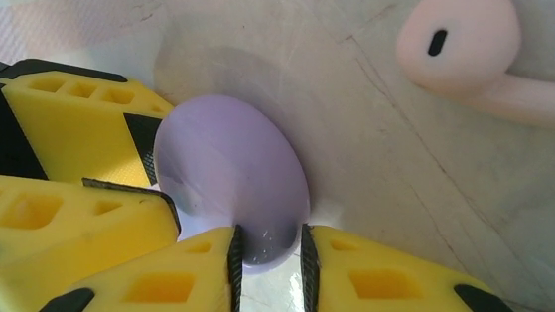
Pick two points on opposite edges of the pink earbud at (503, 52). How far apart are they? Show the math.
Physical size: about 1.4 cm
Endpoints: (482, 111), (517, 16)
Apparent size = sqrt((517 - 482)^2 + (111 - 16)^2) = 101 px
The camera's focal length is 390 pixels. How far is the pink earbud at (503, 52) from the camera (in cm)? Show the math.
Distance = focal length * physical size / apparent size = 390 * 1.4 / 101 = 5.4 cm
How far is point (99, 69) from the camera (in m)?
0.180
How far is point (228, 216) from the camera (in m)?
0.092
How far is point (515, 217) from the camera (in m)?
0.063
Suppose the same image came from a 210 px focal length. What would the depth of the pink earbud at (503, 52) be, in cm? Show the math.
Distance = focal length * physical size / apparent size = 210 * 1.4 / 101 = 2.9 cm
